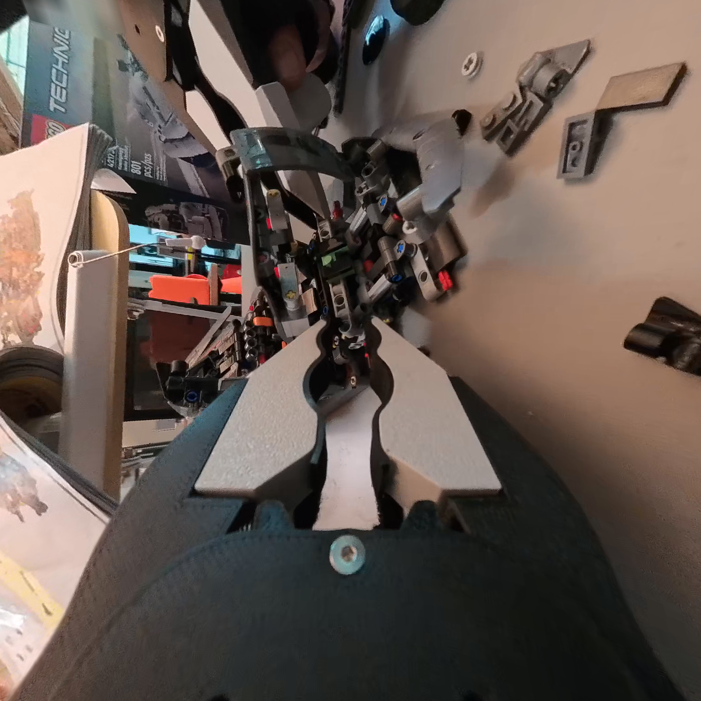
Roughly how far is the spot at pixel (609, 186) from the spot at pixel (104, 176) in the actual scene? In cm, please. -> 37.4
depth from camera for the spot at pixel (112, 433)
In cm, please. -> 23.4
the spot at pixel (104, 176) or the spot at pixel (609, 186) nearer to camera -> spot at pixel (609, 186)
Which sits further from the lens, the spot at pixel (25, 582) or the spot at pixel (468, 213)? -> spot at pixel (25, 582)
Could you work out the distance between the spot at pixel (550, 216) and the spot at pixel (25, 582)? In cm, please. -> 37.2
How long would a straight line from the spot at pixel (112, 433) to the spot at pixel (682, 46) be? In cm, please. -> 34.6
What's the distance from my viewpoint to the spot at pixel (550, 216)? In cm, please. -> 9.9
